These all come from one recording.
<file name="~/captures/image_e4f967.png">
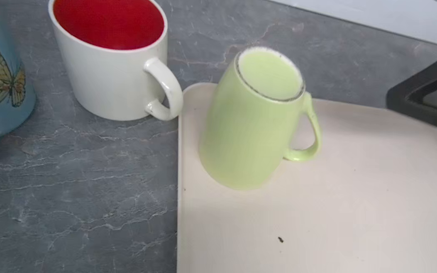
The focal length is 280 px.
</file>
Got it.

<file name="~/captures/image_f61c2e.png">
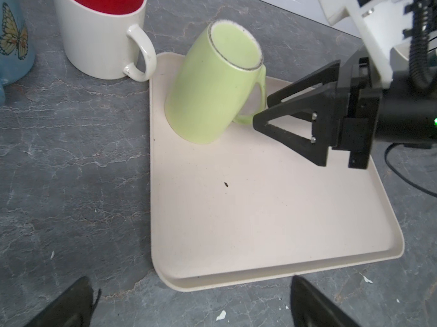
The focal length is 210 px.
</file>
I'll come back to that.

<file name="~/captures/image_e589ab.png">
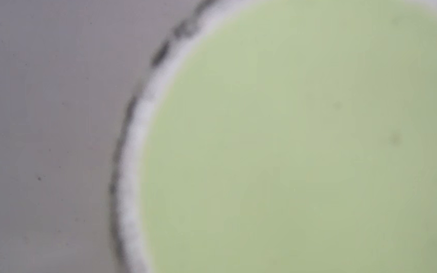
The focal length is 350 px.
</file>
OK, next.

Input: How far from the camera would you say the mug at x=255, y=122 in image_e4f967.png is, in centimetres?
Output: ~21.4 cm
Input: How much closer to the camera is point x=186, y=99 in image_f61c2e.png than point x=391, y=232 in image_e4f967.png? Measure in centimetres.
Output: 5.5 cm
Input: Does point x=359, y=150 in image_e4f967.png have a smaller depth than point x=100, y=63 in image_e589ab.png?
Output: no
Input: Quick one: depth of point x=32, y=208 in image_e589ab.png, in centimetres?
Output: ~13.4 cm
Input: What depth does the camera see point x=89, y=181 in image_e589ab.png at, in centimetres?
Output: ~14.0 cm
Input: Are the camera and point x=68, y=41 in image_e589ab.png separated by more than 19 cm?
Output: no
